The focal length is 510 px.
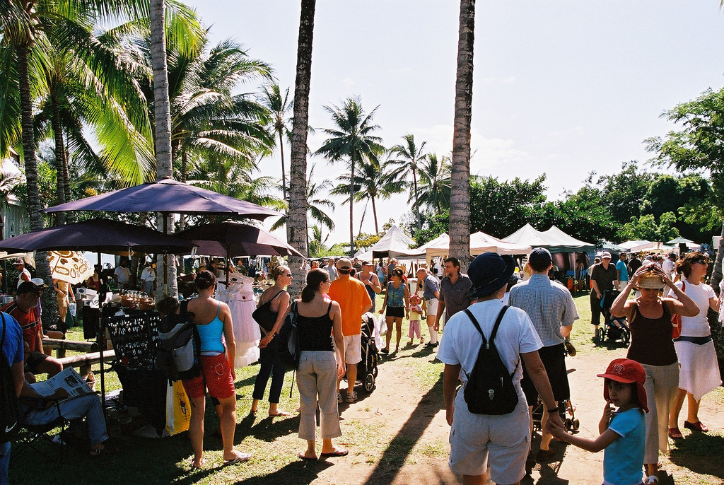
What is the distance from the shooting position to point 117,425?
5.73 m

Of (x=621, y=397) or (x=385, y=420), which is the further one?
(x=385, y=420)

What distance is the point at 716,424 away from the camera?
229 inches

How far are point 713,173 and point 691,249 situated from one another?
15.6 meters

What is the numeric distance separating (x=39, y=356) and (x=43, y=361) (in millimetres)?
76

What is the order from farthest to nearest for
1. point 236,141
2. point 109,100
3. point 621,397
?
point 236,141 > point 109,100 > point 621,397

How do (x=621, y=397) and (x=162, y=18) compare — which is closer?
(x=621, y=397)

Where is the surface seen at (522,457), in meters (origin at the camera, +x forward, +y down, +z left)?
(3.01, 1.27, -0.94)

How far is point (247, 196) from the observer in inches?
1387

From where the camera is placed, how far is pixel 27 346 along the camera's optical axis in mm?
5945

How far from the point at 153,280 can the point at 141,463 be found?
483 inches

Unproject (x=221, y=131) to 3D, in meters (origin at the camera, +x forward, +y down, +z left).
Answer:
(24.39, -5.29, 6.71)

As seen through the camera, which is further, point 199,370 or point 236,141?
point 236,141

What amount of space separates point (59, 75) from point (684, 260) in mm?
17271

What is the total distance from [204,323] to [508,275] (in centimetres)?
302

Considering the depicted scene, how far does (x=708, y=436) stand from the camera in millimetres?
5398

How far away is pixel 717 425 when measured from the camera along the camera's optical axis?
5.79 meters

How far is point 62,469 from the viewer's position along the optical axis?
16.2ft

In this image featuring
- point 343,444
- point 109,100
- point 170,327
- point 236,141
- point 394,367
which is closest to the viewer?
point 170,327

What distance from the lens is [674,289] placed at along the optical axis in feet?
14.3

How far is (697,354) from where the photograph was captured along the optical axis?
5.38 m

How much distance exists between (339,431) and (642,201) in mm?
70704

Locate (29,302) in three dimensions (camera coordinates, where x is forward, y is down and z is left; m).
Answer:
(5.71, 0.68, 3.72)
